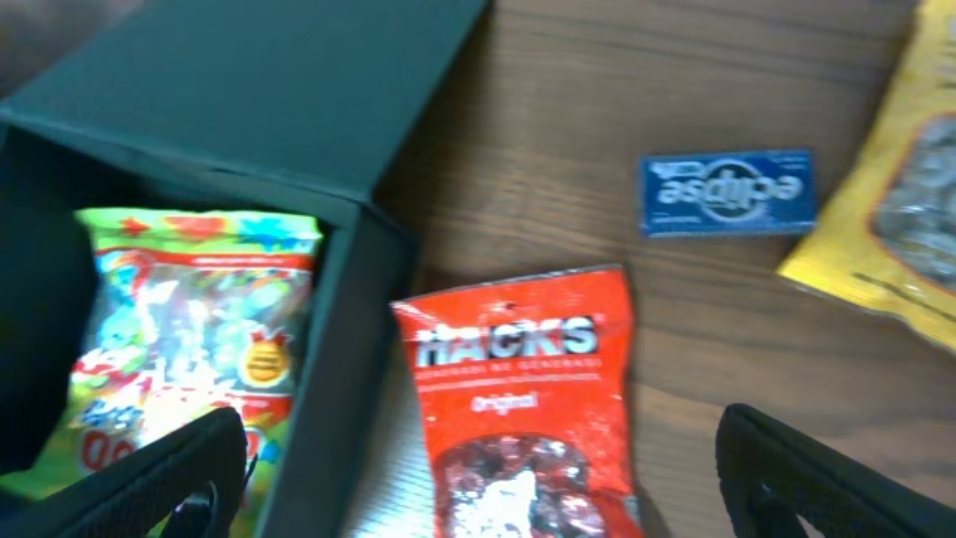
Which way should the gripper drift, left or right, to bump into the yellow packet at pixel 896,195?
A) right
B) left
=> A
Which side of the yellow packet at pixel 896,195 is its far side from the gripper, left or right, as the camera sees it?
A) left
B) right
=> B
If the picture were mirrored top-to-bottom, would the yellow packet at pixel 896,195 then sit nearer the top edge than the red packet at pixel 514,404?
A) no
B) yes
=> A
